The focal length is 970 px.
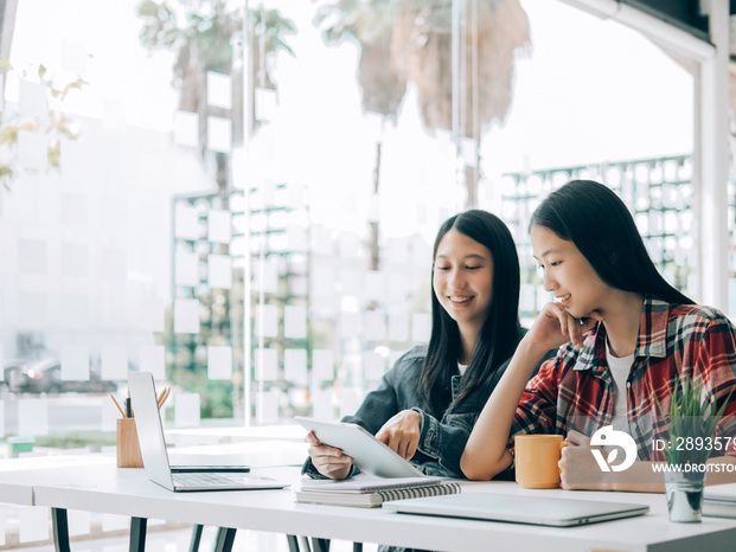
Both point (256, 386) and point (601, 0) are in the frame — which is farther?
point (601, 0)

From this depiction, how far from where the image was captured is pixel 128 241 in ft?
11.0

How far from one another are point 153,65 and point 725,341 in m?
2.50

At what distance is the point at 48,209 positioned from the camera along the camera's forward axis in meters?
3.13

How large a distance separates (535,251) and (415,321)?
287 cm

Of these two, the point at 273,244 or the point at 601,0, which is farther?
the point at 601,0

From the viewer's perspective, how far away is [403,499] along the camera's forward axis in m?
1.29

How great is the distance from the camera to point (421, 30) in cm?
476

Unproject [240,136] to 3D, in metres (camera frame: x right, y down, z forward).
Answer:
(-0.50, -0.54, 3.78)

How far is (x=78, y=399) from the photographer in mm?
3152

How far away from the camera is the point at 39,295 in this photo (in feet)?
10.1

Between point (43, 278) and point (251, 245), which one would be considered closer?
point (43, 278)

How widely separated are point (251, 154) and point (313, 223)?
421mm

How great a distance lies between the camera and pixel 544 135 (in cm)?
532

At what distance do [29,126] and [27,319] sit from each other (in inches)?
23.8

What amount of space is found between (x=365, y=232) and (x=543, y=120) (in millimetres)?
1531

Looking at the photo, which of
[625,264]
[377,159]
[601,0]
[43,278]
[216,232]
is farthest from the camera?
[601,0]

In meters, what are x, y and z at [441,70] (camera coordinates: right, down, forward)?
(0.36, -1.02, 4.82)

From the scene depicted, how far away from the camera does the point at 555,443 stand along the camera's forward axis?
147 cm

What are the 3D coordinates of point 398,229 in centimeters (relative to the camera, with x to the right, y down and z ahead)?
(14, -22, 452)

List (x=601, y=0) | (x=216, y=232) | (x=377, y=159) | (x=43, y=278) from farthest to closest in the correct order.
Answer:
1. (x=601, y=0)
2. (x=377, y=159)
3. (x=216, y=232)
4. (x=43, y=278)

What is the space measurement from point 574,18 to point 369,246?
2.13m

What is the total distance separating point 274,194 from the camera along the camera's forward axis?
3.90 meters
